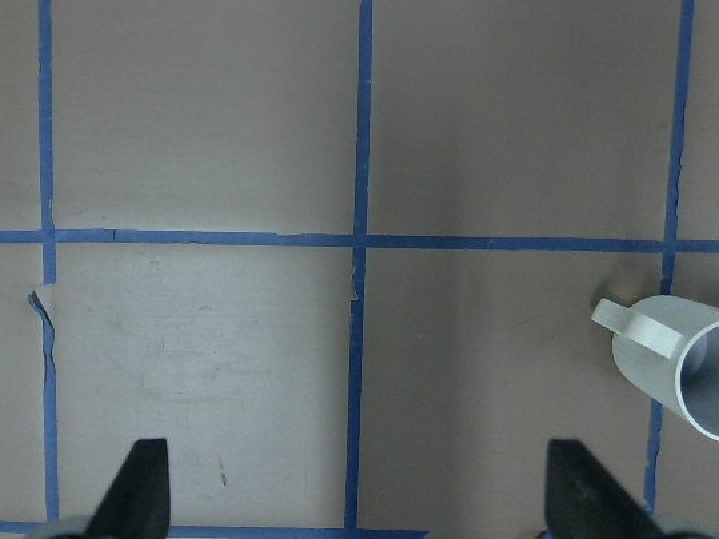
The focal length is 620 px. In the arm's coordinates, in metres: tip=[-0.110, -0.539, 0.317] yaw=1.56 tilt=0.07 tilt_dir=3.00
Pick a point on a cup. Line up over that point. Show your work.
Cup: pixel (670, 342)
Spot straight below the gripper: (320, 288)
Gap right in the picture ≈ 0.224 m
Gap up in the picture ≈ -0.028 m
Picture right, in the arm's axes = (cos(yaw), sin(yaw)) = (cos(1.56), sin(1.56)) = (0.011, 1.000)
Picture up, in the arm's axes = (-sin(yaw), cos(yaw)) = (-1.000, 0.011)
Move = gap right × picture right + gap up × picture up = 0.224 × (0.011, 1.000) + (-0.028) × (-1.000, 0.011) = (0.030, 0.224) m
Goal = tip + move = (-0.110, -0.539) + (0.030, 0.224) = (-0.080, -0.315) m
Length of the move = √(0.030² + 0.224²) = 0.226 m
Lined up already (within 0.02 m)? 0.226 ≥ 0.02, so no
